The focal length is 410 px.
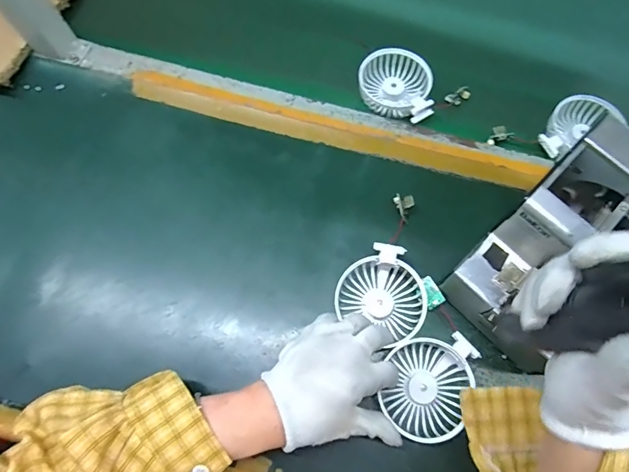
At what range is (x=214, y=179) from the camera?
487 mm

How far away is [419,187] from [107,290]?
353mm

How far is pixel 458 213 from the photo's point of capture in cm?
45.1

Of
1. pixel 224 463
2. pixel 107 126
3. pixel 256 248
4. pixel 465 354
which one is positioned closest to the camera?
pixel 224 463

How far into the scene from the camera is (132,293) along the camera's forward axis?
0.442 m

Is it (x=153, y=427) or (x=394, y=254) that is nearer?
(x=153, y=427)

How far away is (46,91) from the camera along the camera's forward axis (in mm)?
534

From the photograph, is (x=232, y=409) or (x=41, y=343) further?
(x=41, y=343)

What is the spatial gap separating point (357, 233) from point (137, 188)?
0.827ft

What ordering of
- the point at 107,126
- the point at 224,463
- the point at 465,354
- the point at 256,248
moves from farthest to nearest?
the point at 107,126
the point at 256,248
the point at 465,354
the point at 224,463

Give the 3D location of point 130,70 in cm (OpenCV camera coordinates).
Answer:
(-22.9, -20.9, 53.8)

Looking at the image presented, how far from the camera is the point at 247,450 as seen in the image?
33.0 centimetres

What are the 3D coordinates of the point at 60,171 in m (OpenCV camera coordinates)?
(-0.281, -0.073, 0.486)

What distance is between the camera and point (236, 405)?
34.5 centimetres

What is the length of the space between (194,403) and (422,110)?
1.278 feet

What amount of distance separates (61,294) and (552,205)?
470 mm

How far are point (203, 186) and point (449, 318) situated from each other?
1.019 feet

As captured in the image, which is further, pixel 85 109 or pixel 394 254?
pixel 85 109

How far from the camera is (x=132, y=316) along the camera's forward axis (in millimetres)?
432

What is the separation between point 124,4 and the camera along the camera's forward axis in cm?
59.3

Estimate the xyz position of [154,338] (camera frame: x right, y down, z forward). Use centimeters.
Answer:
(-15.7, 10.1, 42.2)

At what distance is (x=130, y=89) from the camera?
20.87 inches

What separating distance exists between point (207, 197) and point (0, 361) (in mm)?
249
